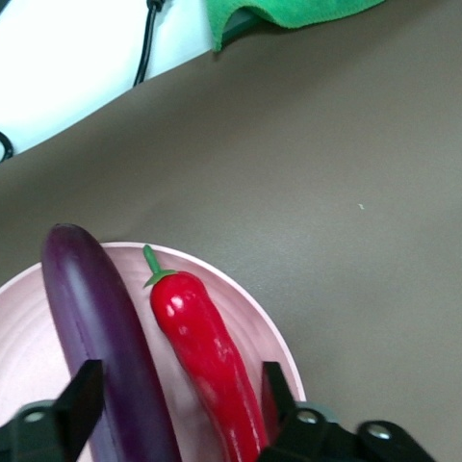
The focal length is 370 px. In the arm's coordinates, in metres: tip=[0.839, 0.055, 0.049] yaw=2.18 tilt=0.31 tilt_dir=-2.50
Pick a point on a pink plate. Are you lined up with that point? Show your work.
Pink plate: at (3, 363)
Where the gripper would land: (186, 369)
Offset right in the image ≈ -0.105 m
Offset up in the image ≈ 0.001 m
Image right, in the arm's axes = (cos(yaw), sin(yaw)) = (cos(2.18), sin(2.18)) = (-0.572, 0.820)
Image up, in the arm's axes = (-sin(yaw), cos(yaw)) = (-0.820, -0.572)
Move = offset right × image right + offset up × image up = -0.105 × (-0.572, 0.820) + 0.001 × (-0.820, -0.572) = (0.059, -0.087) m
New position = tip + move = (0.839, 0.055) + (0.059, -0.087) = (0.898, -0.032) m
Distance to move = √(0.059² + (-0.087)²) = 0.105 m
Lined up (within 0.02 m)? 0.105 ≥ 0.02, so no
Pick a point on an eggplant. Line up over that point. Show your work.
Eggplant: at (94, 317)
Where the gripper would land: (186, 369)
Offset right in the image ≈ -0.038 m
Offset up in the image ≈ 0.026 m
Image right, in the arm's axes = (cos(yaw), sin(yaw)) = (cos(2.18), sin(2.18)) = (-0.572, 0.820)
Image up, in the arm's axes = (-sin(yaw), cos(yaw)) = (-0.820, -0.572)
Move = offset right × image right + offset up × image up = -0.038 × (-0.572, 0.820) + 0.026 × (-0.820, -0.572) = (0.000, -0.046) m
New position = tip + move = (0.839, 0.055) + (0.000, -0.046) = (0.839, 0.009) m
Distance to move = √(0.000² + (-0.046)²) = 0.046 m
Already lined up (within 0.02 m)? 0.046 ≥ 0.02, so no
